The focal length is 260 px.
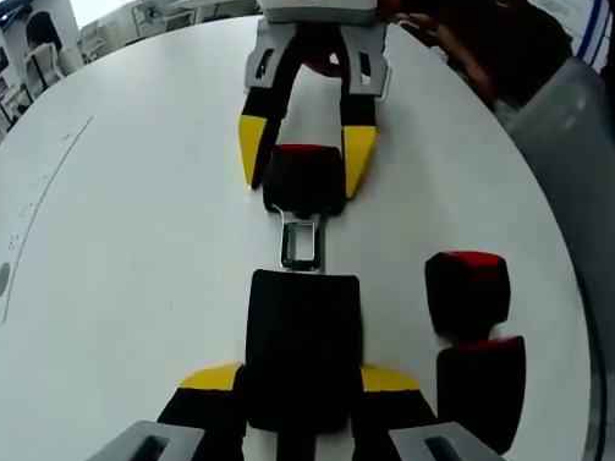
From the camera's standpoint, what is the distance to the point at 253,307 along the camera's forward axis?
10.2cm

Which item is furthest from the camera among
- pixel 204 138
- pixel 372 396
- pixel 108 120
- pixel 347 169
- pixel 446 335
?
pixel 108 120

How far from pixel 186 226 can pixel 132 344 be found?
0.085 m

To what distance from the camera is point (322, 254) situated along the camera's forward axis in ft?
0.503

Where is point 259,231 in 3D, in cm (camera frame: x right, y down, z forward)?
(-3.0, 0.1, 16.0)

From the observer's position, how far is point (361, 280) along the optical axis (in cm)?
14.6

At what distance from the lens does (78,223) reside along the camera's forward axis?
15.9 centimetres

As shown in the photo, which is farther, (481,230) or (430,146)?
(430,146)

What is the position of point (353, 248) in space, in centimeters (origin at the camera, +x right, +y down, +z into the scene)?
(2.8, 1.1, 15.6)

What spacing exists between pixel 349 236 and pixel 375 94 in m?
0.095

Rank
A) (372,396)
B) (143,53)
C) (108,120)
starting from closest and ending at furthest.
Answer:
(372,396), (108,120), (143,53)

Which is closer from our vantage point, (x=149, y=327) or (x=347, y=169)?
(x=149, y=327)

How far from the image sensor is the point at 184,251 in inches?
5.93

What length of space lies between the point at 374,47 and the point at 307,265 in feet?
0.513

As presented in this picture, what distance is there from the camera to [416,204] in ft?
0.577

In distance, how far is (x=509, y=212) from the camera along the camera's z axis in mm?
181

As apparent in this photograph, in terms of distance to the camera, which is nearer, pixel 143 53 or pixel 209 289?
pixel 209 289

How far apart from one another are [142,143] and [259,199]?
0.488 ft

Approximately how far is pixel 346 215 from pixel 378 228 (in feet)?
0.073

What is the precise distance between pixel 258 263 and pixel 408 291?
3.59 inches

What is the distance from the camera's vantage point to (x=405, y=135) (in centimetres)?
21.8

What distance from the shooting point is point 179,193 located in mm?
174

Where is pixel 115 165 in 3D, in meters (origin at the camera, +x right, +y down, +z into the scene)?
(-0.182, -0.065, 0.192)
